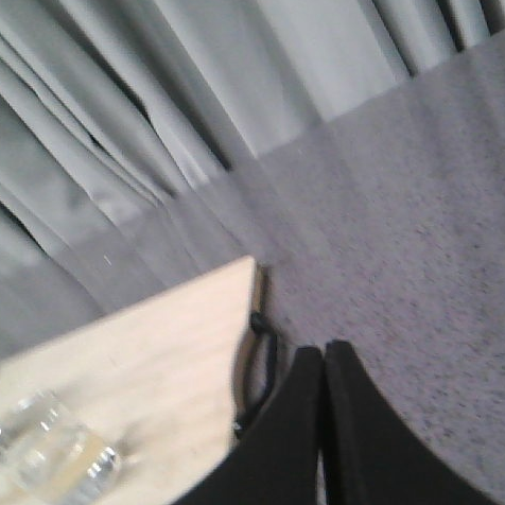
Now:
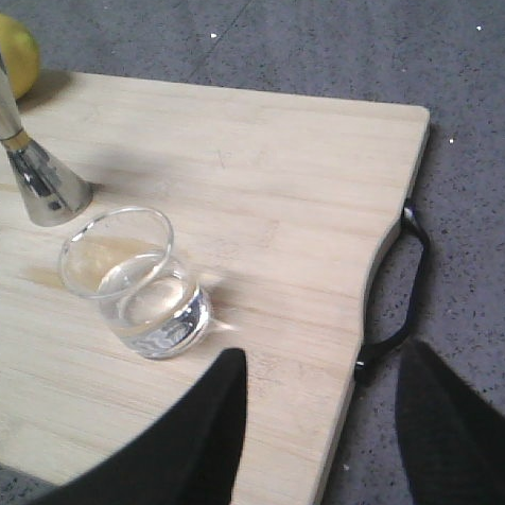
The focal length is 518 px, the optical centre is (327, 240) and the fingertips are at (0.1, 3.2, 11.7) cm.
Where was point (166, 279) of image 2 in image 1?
[72, 449]
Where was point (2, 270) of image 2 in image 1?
out of view
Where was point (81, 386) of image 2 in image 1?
out of view
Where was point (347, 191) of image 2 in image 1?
[208, 329]
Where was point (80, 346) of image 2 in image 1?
out of view
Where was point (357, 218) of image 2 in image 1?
[217, 341]
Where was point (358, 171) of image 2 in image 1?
[213, 314]
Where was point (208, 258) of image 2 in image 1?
[114, 424]
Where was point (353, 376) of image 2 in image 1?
[234, 433]
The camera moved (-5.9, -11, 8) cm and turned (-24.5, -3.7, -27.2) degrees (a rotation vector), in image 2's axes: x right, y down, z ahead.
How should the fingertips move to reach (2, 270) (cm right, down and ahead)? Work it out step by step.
Same point in image 1: out of view, so can't triangulate
Estimated depth ≈ 29.3 cm
Right of the camera ≈ -18.2 cm
Down from the camera ≈ 1.7 cm
From the fingertips = (right, down, depth) - fingertips = (-18.2, 1.7, 29.3) - (0.1, 3.2, 11.7) = (-18.3, -1.5, 17.6) cm
Between the fingers? no
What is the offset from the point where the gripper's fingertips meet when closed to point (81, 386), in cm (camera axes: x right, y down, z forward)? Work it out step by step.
Same point in image 1: out of view, so can't triangulate
Estimated depth ≈ 23.9 cm
Right of the camera ≈ -11.2 cm
Down from the camera ≈ 6.7 cm
From the fingertips = (right, down, depth) - fingertips = (-11.2, 6.7, 23.9) - (0.1, 3.2, 11.7) = (-11.3, 3.5, 12.2) cm
Between the fingers? no
